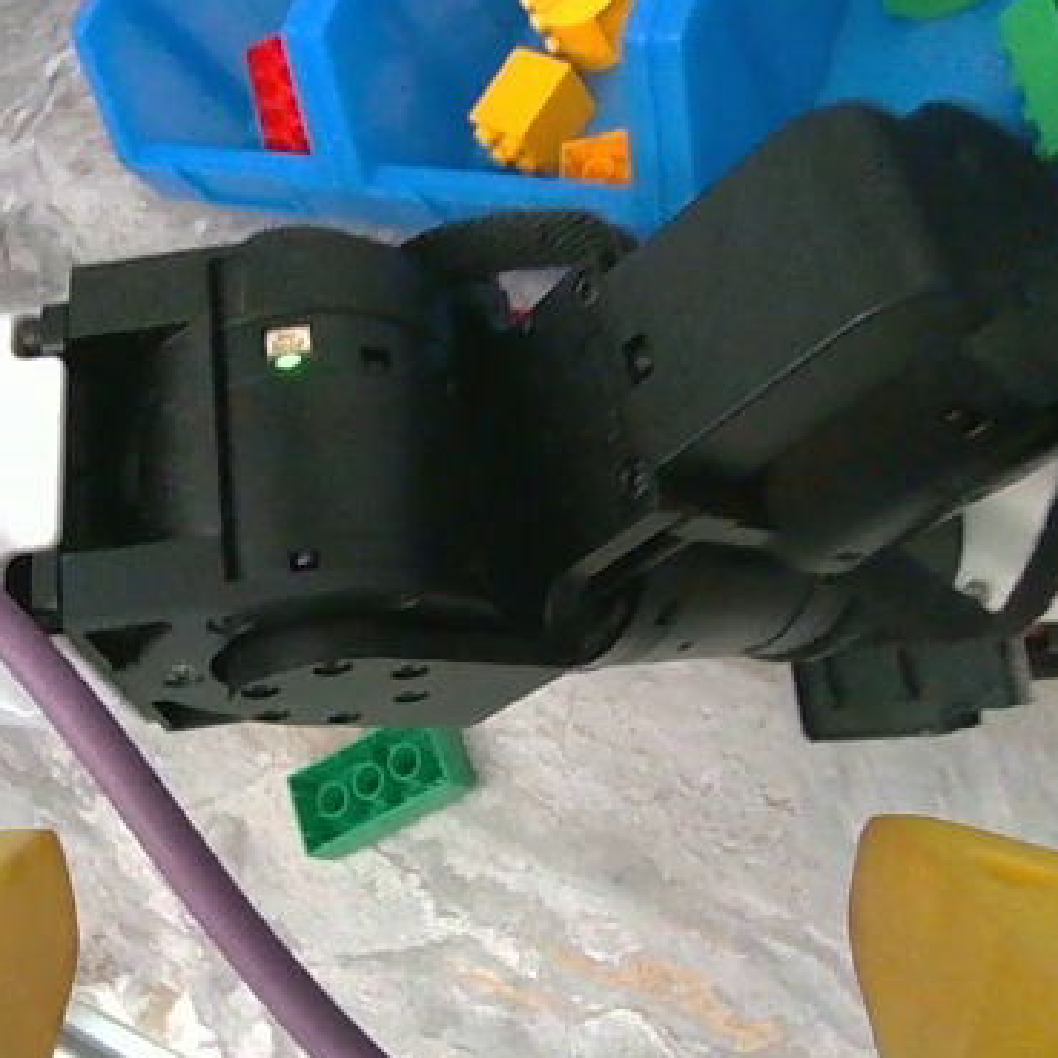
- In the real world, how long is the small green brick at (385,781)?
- 70 mm
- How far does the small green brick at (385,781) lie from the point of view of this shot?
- 402 mm
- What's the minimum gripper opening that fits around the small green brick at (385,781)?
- 36 mm
